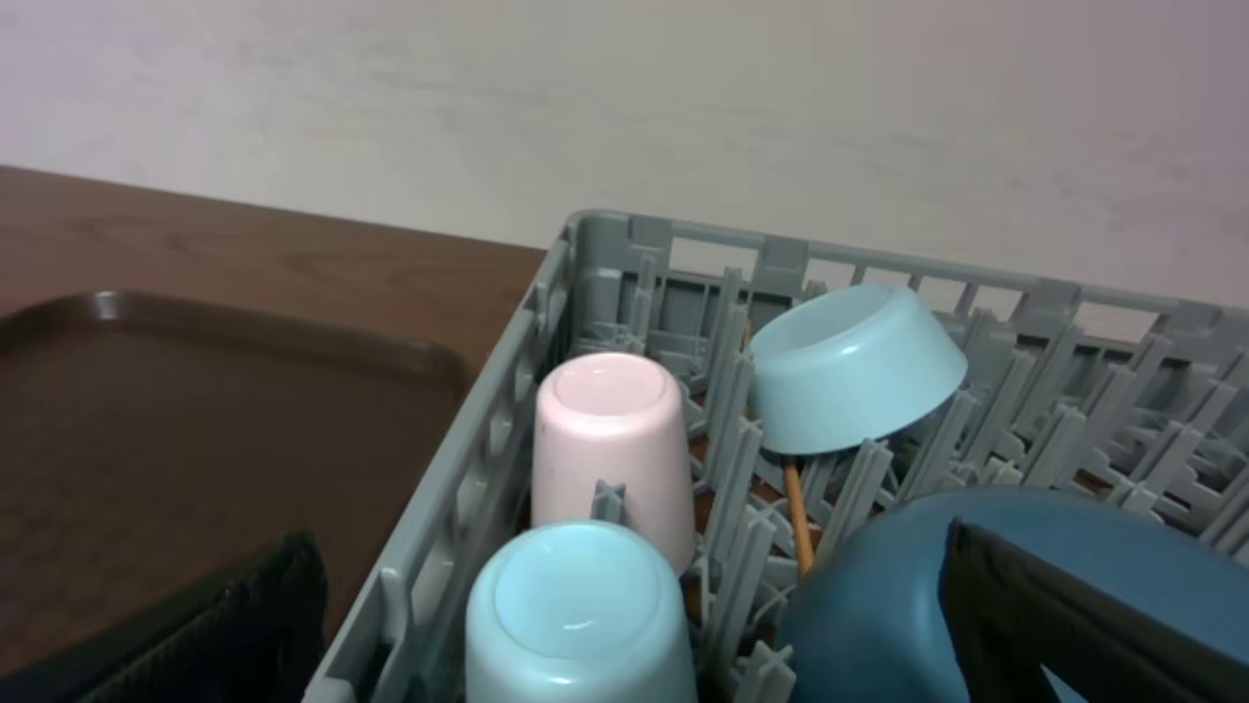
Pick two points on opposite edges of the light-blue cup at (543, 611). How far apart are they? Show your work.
Physical size ≈ 5.5 cm
Opposite edges: (467, 611), (682, 611)
Apparent size = 682 − 467 = 215 px
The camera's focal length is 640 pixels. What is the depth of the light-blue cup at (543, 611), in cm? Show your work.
Depth = focal length × physical size / apparent size = 640 × 5.5 / 215 = 16.4 cm
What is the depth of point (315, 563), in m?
0.094
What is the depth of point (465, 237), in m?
0.628
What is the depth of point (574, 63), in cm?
53.8
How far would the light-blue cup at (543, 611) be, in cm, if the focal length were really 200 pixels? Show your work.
Depth = focal length × physical size / apparent size = 200 × 5.5 / 215 = 5.1 cm
